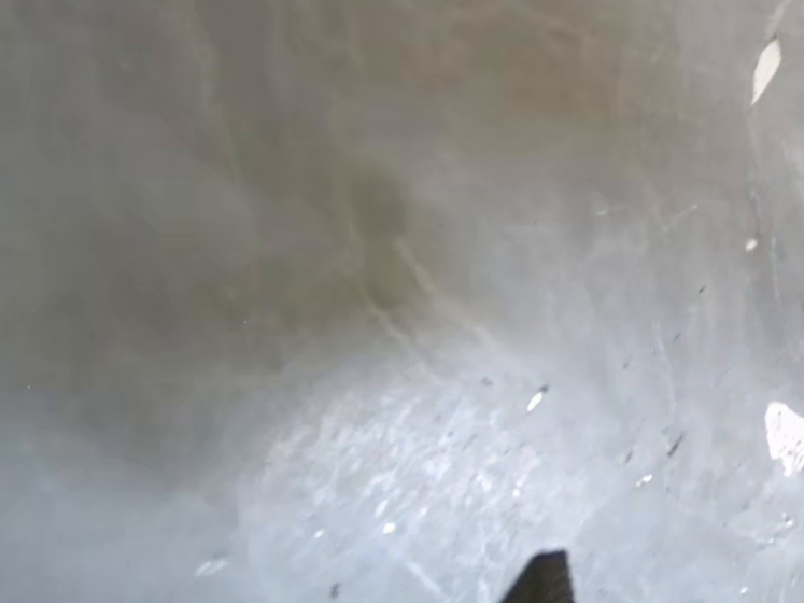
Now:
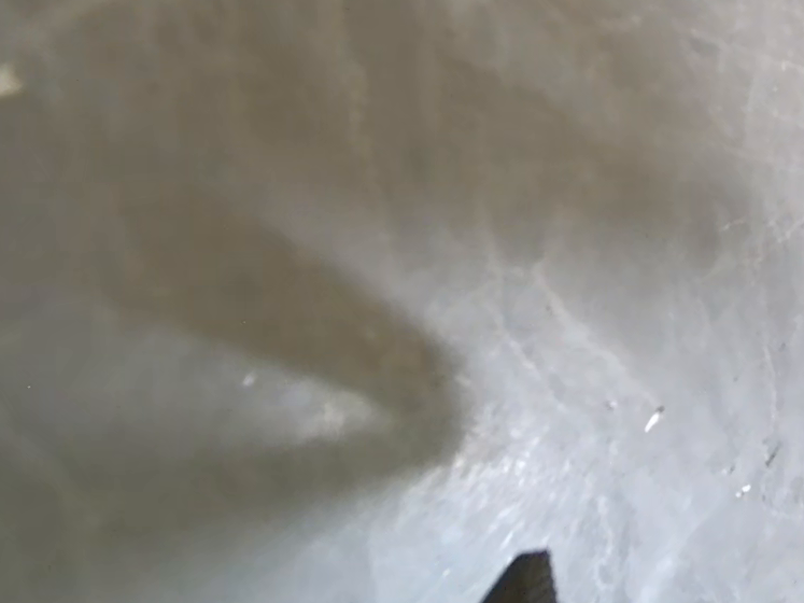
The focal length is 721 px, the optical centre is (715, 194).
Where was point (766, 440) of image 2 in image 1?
[667, 430]
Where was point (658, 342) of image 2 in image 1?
[536, 322]
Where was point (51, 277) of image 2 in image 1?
out of view
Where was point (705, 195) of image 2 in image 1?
[578, 180]
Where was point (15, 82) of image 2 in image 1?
out of view
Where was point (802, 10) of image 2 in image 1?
[671, 5]
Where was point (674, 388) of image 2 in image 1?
[557, 368]
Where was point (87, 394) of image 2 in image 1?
out of view
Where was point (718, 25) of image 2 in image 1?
[580, 17]
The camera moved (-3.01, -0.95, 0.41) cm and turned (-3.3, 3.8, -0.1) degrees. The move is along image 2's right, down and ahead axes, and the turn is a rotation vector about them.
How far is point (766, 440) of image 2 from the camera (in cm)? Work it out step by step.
Match in image 1: (667, 430)
Lens distortion: small, but non-square pixels can throw off triangulation
Depth by eye ≈ 14.5 cm
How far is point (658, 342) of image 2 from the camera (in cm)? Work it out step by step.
Match in image 1: (536, 322)
Lens distortion: small, but non-square pixels can throw off triangulation
Depth by eye ≈ 12.1 cm
